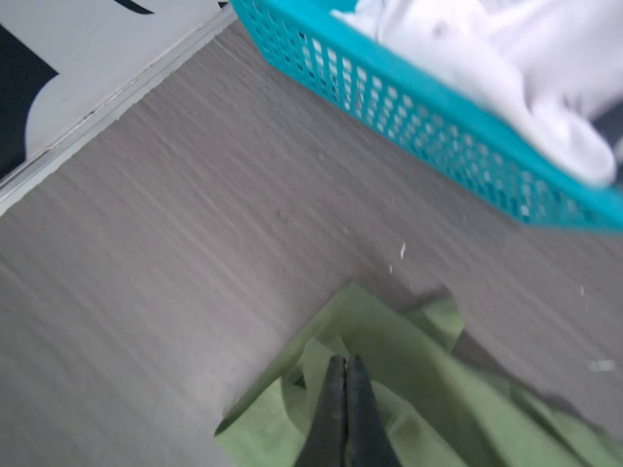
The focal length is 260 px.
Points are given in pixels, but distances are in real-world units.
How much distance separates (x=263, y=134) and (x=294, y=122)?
0.029 m

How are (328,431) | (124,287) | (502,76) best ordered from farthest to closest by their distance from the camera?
1. (124,287)
2. (502,76)
3. (328,431)

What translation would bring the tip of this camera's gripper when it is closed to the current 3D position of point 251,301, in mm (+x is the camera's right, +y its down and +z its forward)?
(-54, -1, 108)

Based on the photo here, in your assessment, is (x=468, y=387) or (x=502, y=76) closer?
(x=502, y=76)

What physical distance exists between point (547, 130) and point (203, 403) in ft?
0.827

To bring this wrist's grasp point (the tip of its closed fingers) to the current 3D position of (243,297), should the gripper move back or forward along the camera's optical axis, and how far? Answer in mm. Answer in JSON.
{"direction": "forward", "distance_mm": 109}

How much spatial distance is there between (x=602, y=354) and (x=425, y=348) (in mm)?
157

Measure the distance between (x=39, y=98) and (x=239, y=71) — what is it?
16.4cm

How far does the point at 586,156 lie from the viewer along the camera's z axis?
4.10 inches

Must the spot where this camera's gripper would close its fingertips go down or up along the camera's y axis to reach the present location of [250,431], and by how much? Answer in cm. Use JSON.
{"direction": "down", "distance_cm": 7.5}

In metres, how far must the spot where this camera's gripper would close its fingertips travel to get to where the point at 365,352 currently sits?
0.109

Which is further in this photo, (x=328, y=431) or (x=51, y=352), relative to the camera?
(x=51, y=352)

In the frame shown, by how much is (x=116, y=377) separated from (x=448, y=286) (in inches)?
9.78

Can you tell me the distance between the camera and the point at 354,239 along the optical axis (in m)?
0.211

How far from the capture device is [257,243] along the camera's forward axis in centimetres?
21.1

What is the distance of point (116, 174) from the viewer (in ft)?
0.730

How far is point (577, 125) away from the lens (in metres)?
0.105

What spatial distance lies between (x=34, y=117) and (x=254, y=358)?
0.858 ft

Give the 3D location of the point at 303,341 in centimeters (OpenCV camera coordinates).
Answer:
(-0.5, 7.4, 19.6)

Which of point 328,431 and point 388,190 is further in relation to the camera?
point 388,190

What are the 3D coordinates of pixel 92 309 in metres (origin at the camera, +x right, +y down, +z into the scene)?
(-0.152, 0.049, 0.204)

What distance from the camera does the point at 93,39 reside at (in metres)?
0.247

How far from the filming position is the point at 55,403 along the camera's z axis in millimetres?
194

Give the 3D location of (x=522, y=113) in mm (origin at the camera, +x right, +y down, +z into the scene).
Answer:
(97, -52, 108)

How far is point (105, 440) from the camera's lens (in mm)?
189

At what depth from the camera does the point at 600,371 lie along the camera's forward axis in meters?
0.191

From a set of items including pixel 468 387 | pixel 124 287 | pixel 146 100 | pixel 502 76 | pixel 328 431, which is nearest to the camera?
pixel 328 431
